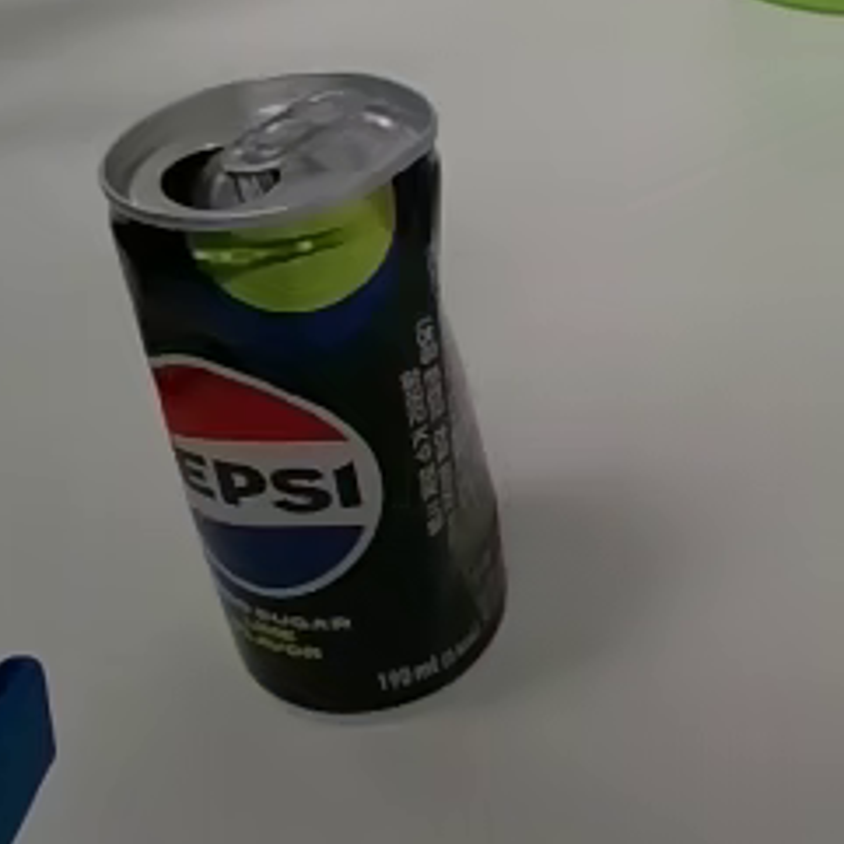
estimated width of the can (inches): 1.9
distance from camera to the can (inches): 8.1
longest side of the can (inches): 4.4
